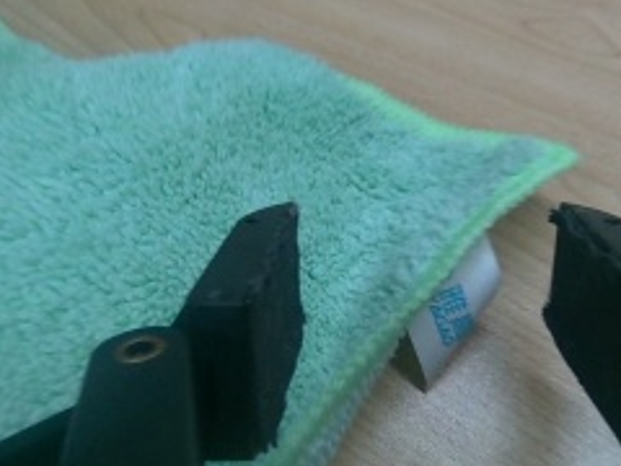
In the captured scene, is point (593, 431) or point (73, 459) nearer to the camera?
point (73, 459)

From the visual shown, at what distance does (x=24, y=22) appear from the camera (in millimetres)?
201

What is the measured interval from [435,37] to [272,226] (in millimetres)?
109

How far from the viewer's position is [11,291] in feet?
0.404

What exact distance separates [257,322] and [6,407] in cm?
6.0

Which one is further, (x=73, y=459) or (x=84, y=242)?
(x=84, y=242)

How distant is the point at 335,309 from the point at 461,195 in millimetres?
35

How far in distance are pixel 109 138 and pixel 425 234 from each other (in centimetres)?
8.6

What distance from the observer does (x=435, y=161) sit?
0.130m

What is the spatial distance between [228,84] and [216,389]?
0.322 feet

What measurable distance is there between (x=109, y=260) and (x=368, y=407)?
0.062 meters

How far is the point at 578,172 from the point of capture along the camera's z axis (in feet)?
0.455

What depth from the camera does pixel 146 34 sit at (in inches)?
7.44

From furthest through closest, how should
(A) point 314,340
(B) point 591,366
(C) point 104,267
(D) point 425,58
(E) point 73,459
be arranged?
(D) point 425,58, (C) point 104,267, (A) point 314,340, (B) point 591,366, (E) point 73,459

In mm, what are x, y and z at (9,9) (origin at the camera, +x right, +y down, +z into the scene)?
(-104, -78, 206)

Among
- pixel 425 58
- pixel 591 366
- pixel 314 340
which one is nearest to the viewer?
pixel 591 366

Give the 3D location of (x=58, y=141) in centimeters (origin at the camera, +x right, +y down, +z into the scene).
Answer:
(-6.3, -2.3, 15.1)

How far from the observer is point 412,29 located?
6.82 inches

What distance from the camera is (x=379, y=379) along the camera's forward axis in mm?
107

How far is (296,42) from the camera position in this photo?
0.178 m

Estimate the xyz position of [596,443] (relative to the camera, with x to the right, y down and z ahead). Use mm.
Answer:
(57, 42, 107)

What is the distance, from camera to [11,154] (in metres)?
0.149
